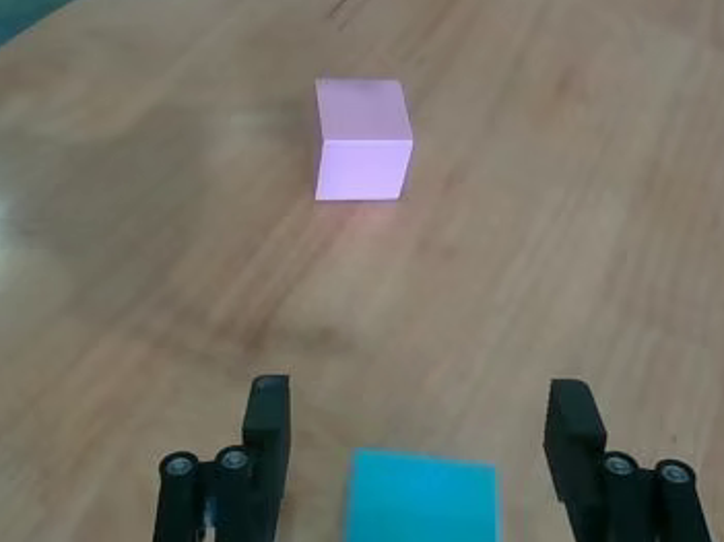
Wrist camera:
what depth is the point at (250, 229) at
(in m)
About 0.273 metres from the camera.

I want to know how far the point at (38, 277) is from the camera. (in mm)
Looks like 252 millimetres.

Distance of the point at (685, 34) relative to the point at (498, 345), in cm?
Just about 20.6 centimetres.

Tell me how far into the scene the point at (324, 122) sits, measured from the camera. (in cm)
It's 26.4 centimetres away.

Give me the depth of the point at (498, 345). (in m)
Somewhere near 0.260 metres.

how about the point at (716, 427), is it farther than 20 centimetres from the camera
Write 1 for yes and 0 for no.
1

